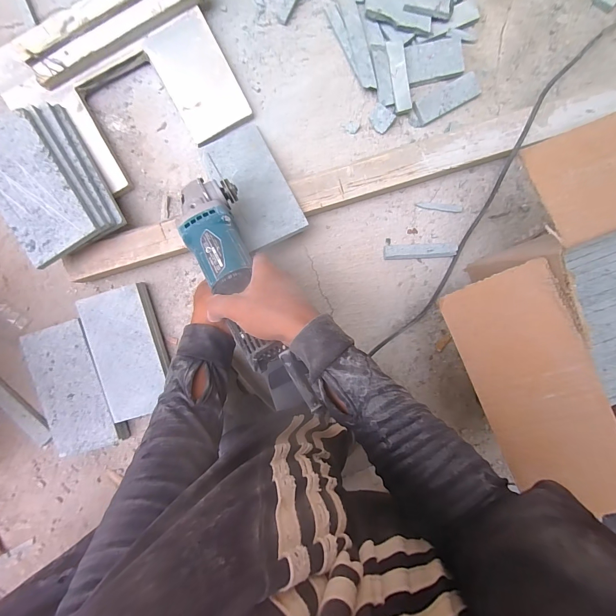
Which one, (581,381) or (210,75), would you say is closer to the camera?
(581,381)

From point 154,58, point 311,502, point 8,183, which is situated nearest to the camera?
point 311,502

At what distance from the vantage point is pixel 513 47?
0.490 m

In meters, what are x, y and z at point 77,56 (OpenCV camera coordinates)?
(-0.331, -0.360, 0.451)

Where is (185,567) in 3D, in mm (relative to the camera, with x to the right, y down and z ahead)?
(-50, 107, 130)

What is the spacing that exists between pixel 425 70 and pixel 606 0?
0.959 ft

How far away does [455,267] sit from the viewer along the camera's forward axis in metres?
0.512

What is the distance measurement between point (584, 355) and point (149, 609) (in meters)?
0.385

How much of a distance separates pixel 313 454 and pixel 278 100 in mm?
510

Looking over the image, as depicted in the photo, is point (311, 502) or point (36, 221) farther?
point (36, 221)

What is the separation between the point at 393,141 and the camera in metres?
0.503

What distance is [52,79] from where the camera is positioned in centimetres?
45.5

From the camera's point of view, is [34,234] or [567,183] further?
[34,234]

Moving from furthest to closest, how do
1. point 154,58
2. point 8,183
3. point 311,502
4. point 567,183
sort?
1. point 154,58
2. point 8,183
3. point 567,183
4. point 311,502

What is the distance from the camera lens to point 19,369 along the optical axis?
1.700ft

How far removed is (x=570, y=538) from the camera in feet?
0.582

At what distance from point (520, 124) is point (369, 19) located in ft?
0.900

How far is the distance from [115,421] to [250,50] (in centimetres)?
61.8

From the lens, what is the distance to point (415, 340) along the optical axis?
0.521 metres

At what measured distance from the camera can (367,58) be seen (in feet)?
1.549

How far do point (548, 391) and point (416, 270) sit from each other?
0.252m

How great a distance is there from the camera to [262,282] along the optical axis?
31.1 centimetres

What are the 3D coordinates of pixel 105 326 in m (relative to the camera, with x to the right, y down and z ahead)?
(-0.311, 0.028, 0.485)
